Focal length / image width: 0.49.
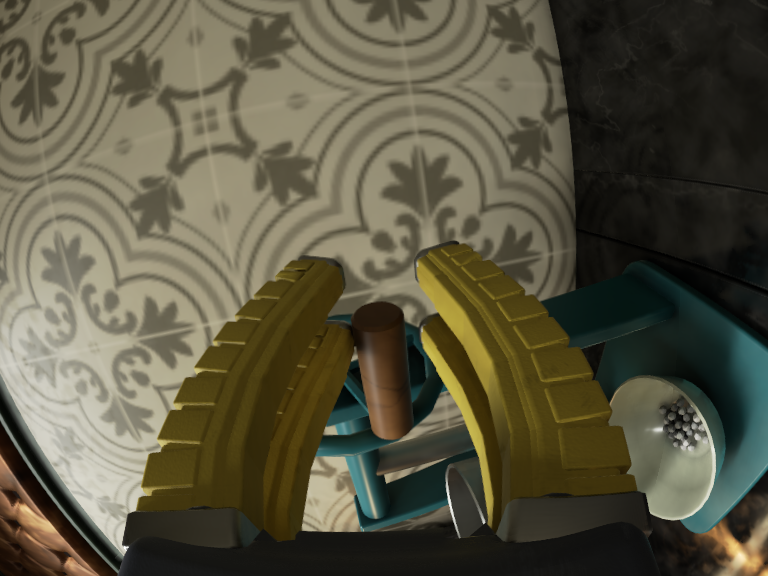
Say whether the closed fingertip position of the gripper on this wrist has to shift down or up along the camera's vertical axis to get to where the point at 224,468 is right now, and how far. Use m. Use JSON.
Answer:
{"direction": "down", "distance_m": 0.029}

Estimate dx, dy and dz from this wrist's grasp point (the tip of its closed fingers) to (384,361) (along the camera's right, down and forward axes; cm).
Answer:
(0.0, 2.3, 0.5)

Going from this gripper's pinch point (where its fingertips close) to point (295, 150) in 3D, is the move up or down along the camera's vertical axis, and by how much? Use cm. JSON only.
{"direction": "up", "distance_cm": 13.8}

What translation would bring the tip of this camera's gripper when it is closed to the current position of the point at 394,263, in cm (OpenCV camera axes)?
(1.1, -3.2, 24.2)

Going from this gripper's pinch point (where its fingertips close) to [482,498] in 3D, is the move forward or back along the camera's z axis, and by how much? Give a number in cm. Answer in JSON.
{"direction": "forward", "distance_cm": 5.2}

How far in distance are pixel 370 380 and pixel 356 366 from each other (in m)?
0.078

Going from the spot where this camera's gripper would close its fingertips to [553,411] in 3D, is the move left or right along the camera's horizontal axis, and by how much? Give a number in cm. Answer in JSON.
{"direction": "right", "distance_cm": 3.4}

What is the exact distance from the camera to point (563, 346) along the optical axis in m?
0.083

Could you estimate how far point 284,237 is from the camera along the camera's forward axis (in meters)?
0.358

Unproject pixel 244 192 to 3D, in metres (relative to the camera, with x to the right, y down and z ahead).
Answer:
(-0.134, -0.092, 0.337)

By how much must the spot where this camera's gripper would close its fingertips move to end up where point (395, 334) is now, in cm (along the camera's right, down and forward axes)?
(0.5, 1.2, 0.1)

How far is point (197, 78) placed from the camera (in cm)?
29.3

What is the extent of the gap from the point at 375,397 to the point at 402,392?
12 mm

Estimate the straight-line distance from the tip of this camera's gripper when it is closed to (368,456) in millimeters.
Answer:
166

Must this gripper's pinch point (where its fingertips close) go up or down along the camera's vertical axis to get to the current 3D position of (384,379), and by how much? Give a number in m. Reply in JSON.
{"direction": "down", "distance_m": 0.032}

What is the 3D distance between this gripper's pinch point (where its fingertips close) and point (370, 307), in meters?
0.013

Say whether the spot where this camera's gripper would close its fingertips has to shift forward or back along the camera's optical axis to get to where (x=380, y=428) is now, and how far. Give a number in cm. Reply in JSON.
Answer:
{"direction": "forward", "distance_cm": 2.7}

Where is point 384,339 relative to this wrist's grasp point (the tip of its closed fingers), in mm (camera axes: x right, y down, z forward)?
(0, 13, 0)

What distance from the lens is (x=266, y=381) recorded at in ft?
0.291

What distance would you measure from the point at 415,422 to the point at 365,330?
0.076 meters
